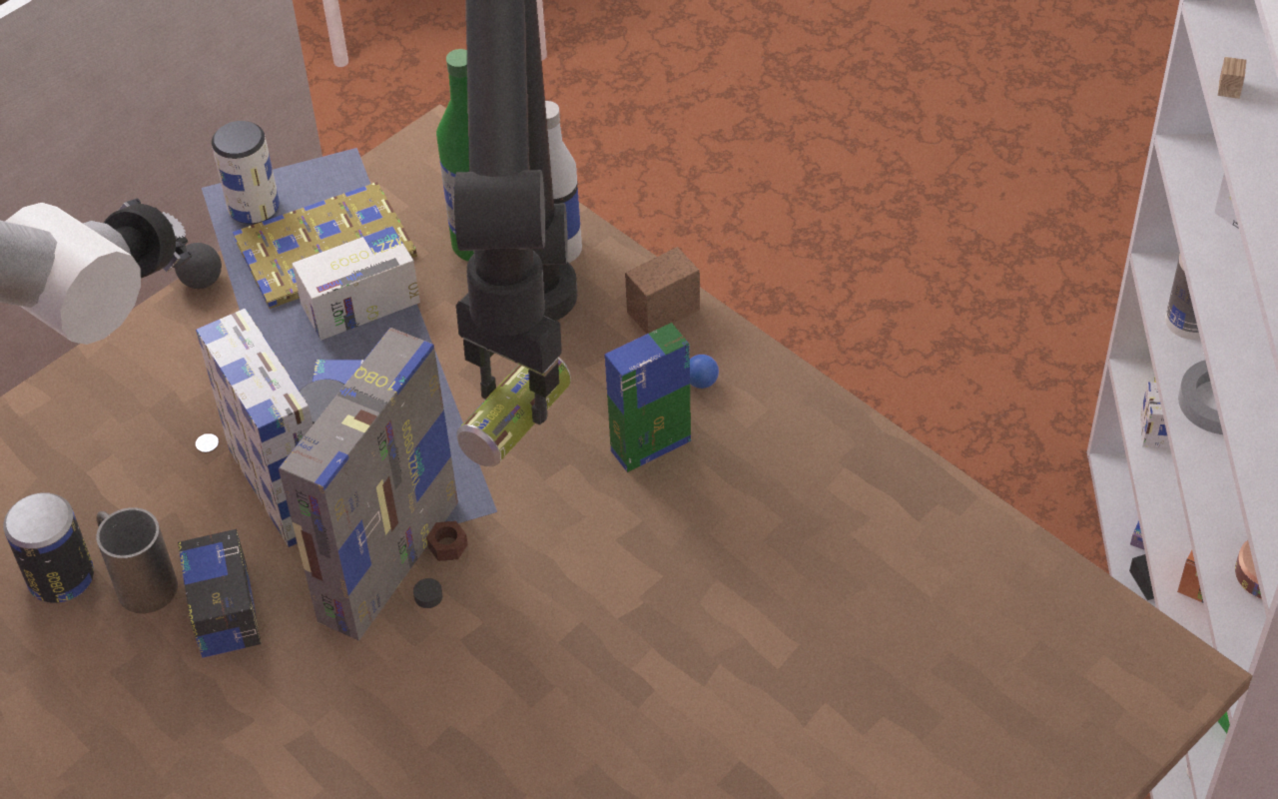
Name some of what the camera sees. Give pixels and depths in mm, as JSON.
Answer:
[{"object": "box", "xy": [256, 407], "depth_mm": 2284}, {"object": "book", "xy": [313, 237], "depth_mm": 2719}]

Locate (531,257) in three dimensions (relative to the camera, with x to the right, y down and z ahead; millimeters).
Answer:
(-101, -133, 2044)

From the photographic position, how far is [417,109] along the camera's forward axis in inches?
160.83

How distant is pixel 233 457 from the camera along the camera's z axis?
2.513 metres

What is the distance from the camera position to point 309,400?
2401 millimetres

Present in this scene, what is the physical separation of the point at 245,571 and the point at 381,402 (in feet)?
0.927

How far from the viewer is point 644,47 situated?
4178 millimetres

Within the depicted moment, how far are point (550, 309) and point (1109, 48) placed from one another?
1908mm

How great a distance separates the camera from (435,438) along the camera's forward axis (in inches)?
92.20

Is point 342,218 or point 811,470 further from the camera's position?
point 342,218

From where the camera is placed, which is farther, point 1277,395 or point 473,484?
point 1277,395

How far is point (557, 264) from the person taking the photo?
2.575 metres

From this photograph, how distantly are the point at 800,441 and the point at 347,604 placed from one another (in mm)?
559

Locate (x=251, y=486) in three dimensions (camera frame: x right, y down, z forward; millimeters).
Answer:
(-442, 100, 2486)

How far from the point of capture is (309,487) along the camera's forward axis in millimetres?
2153

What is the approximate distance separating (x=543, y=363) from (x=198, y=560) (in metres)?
0.494

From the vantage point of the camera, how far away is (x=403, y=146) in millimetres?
2838

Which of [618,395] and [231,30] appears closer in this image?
[618,395]
